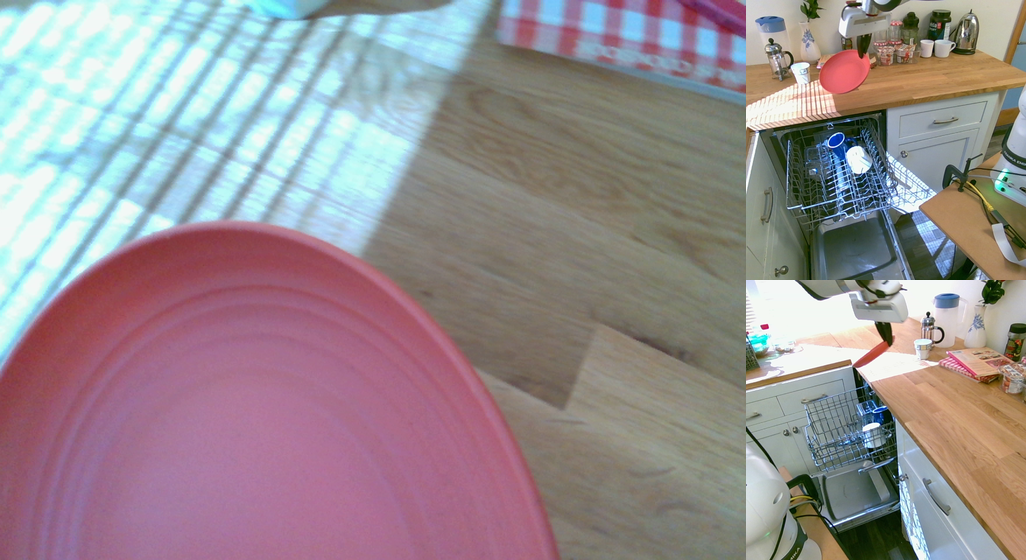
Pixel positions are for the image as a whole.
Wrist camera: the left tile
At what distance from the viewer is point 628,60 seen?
0.371 meters

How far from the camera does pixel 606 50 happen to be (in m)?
0.372

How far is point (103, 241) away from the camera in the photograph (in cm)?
35.5

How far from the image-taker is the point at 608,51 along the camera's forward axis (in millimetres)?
372

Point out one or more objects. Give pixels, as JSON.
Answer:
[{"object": "plate", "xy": [233, 420]}]
